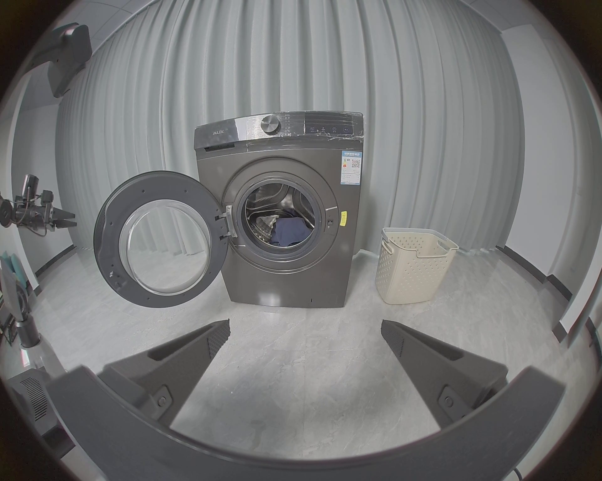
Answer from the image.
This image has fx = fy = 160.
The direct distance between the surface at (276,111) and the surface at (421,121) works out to 96.3 cm.
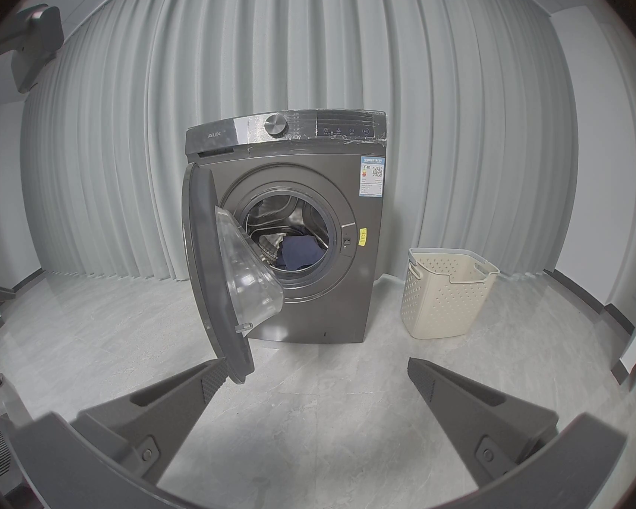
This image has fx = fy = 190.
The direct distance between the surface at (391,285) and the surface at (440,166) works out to 79.4 cm.
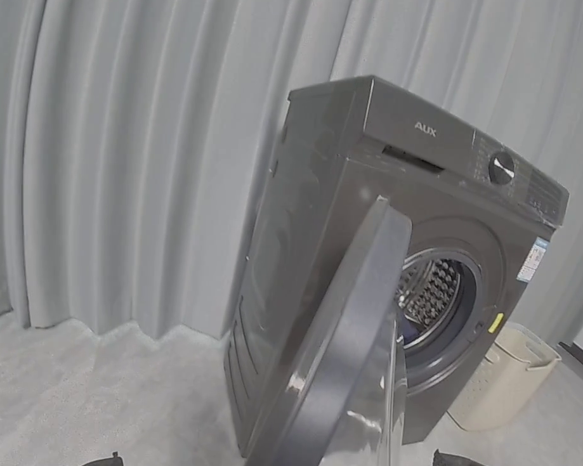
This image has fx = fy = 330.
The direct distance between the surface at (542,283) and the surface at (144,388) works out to 207.0 cm.
